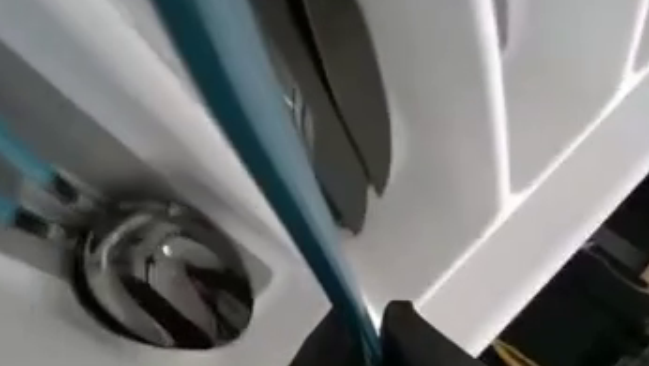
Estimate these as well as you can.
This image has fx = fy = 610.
Out of the point at (597, 365) and the dark blade located at (327, 47), the one further from the camera is the point at (597, 365).
Out of the spoon located at (164, 280) and the point at (419, 329), the one further from the camera is the spoon located at (164, 280).
Out of the point at (552, 145) and the point at (586, 320), the one further from the camera is the point at (586, 320).
Out of the point at (625, 278) and the point at (59, 214), the one further from the camera is the point at (625, 278).
The distance between the lens and the point at (627, 228) is 2448 mm.
Measured in 3D, the distance from the spoon located at (164, 280) to the dark blade located at (327, 47) is 67 mm.
Going straight from the point at (586, 320) to the point at (627, 228) covers 403 mm.
The estimated distance from the point at (552, 145) to the point at (59, 214) is 152 mm.
